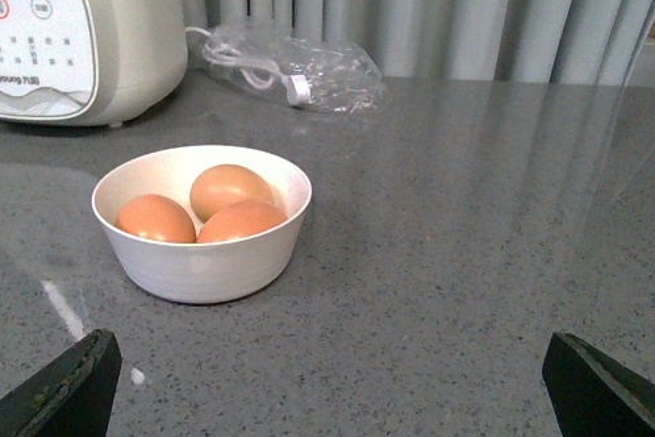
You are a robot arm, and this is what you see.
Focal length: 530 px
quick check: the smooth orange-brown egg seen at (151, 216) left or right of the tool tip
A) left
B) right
A) left
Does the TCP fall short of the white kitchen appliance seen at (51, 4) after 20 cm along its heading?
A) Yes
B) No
A) Yes
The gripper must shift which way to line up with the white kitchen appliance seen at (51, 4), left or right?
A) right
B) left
B) left
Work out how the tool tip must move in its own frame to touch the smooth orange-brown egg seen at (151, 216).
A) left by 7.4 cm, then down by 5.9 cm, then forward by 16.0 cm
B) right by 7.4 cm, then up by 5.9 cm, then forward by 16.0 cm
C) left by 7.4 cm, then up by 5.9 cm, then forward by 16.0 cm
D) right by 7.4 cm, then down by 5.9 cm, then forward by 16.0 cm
A) left by 7.4 cm, then down by 5.9 cm, then forward by 16.0 cm
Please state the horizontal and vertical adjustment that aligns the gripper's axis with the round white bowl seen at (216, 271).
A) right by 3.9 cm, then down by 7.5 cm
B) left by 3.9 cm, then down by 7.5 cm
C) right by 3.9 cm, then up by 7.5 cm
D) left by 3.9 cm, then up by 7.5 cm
B) left by 3.9 cm, then down by 7.5 cm
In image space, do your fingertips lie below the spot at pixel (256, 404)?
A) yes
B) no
B) no
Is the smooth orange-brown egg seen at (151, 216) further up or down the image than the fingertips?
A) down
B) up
B) up
